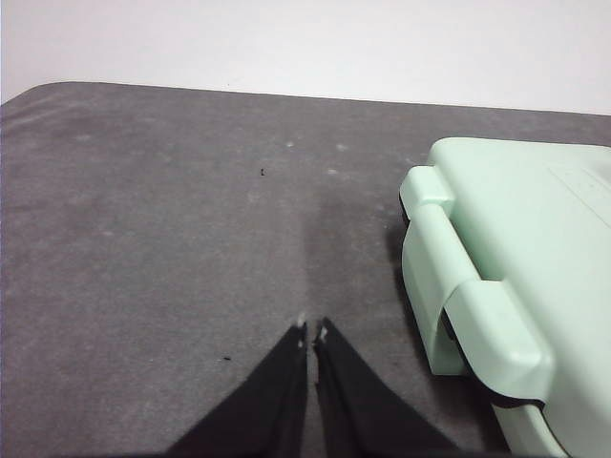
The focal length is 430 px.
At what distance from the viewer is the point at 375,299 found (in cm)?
30.4

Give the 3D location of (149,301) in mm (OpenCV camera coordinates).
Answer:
(-107, 47, 285)

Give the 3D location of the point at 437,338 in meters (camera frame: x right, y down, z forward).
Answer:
(0.067, 0.058, 0.233)

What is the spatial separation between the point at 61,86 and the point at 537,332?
2.276 ft

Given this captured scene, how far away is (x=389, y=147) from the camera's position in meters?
0.537

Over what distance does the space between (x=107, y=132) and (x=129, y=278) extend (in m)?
0.276

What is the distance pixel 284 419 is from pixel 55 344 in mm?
223

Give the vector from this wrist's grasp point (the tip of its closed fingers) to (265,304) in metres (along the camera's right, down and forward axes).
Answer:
(-0.032, 0.021, 0.167)

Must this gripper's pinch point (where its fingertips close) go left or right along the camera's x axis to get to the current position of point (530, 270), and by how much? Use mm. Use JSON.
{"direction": "right", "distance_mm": 101}

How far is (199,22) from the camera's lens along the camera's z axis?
0.616m

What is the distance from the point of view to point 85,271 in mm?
304

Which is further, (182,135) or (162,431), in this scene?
(182,135)

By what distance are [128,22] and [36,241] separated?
417 mm

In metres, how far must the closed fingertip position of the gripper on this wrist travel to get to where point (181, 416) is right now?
0.135

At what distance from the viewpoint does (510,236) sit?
227 mm

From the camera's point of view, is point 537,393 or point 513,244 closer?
point 537,393

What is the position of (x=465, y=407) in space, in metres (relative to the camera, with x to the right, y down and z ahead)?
(0.083, 0.097, 0.237)

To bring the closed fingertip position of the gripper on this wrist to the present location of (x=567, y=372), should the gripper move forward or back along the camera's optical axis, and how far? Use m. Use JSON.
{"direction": "forward", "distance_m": 0.041}

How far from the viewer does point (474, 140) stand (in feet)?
1.095

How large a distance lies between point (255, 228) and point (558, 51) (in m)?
0.587

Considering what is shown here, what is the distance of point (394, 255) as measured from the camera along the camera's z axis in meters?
0.349

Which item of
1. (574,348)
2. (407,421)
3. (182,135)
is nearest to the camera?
(407,421)

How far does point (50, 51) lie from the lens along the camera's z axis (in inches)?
24.62

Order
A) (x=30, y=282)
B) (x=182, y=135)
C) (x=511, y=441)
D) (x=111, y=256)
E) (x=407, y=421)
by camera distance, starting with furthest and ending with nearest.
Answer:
(x=182, y=135), (x=111, y=256), (x=30, y=282), (x=511, y=441), (x=407, y=421)

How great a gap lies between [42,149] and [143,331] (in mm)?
299

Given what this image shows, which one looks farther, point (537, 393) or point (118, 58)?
point (118, 58)

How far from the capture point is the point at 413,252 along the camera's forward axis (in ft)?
0.889
